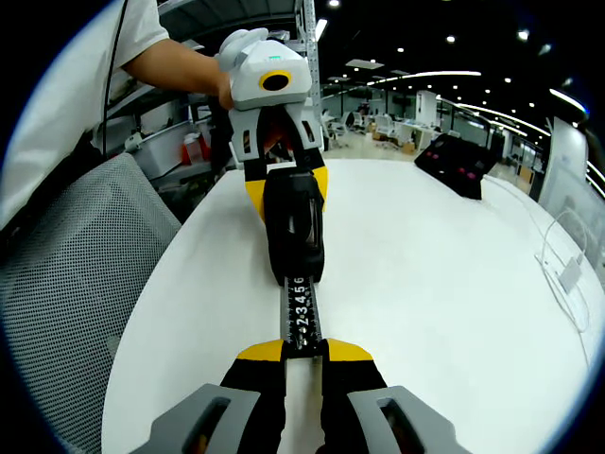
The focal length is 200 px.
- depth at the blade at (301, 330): 12.0 centimeters
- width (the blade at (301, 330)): 2.4 centimeters
